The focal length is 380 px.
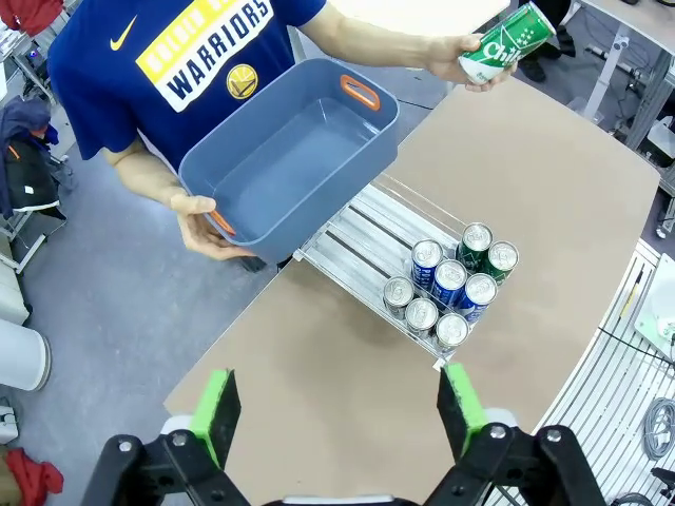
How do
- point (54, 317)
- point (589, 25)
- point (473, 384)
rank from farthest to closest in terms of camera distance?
point (589, 25)
point (54, 317)
point (473, 384)

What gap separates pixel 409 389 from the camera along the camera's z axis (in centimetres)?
66.3

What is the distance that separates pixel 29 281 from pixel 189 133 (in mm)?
2414

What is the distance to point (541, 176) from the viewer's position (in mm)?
772

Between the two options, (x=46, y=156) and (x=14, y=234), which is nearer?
(x=46, y=156)

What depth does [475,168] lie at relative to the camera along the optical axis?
80.5 cm

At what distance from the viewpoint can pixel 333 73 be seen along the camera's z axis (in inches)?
22.97

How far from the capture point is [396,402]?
2.163 feet

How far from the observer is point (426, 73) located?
2.143 metres

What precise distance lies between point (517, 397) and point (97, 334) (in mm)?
2063

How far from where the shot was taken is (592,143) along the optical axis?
78.1cm

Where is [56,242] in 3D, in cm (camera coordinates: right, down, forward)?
(-196.1, -8.9, 212.6)

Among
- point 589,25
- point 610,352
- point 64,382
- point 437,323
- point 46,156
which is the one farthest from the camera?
point 589,25

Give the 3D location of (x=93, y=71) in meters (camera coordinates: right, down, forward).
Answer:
(-0.378, -0.284, 0.449)

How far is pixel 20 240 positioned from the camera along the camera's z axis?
7.288ft

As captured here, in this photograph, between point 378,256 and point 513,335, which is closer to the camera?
point 513,335

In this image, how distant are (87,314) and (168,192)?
71.60 inches

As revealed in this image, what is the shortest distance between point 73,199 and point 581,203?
291.8 centimetres

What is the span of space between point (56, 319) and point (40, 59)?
3.113m

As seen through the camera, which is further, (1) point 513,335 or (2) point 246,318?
(2) point 246,318

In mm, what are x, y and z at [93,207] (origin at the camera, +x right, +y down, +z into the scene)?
(-1660, -329, 2185)

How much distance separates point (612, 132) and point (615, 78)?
0.594 m

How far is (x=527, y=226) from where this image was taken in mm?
736
